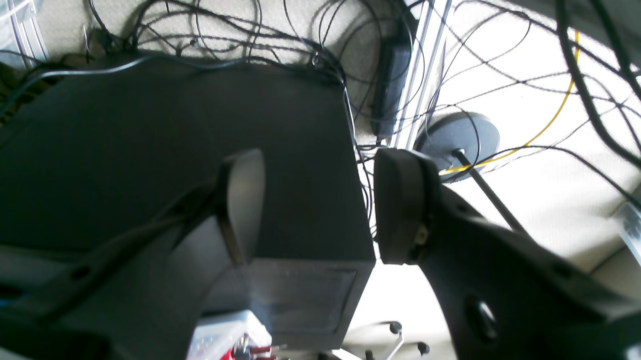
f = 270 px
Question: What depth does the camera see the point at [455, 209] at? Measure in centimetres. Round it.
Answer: 8 centimetres.

